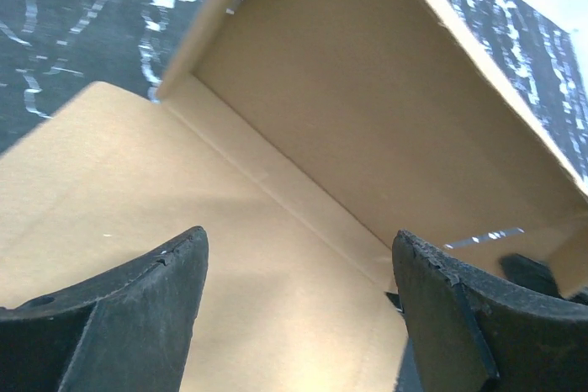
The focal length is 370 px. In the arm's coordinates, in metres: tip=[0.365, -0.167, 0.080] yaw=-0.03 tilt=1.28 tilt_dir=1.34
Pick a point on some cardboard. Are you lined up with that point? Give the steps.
Cardboard: pixel (341, 129)
Spot straight below the gripper: (232, 258)
Offset right in the image ≈ 0.036 m
Offset up in the image ≈ 0.067 m
Image right, in the arm's axes = (cos(yaw), sin(yaw)) = (cos(-0.03), sin(-0.03)) = (1.000, -0.030)
Image up, in the arm's axes = (-sin(yaw), cos(yaw)) = (0.030, 1.000)
Move = offset right × image right + offset up × image up = 0.036 × (1.000, -0.030) + 0.067 × (0.030, 1.000) = (0.038, 0.066) m
Goal = tip + move = (0.365, -0.167) + (0.038, 0.066) = (0.403, -0.101) m
Length of the move = √(0.038² + 0.066²) = 0.076 m
Lined up (within 0.02 m)? 0.076 ≥ 0.02, so no
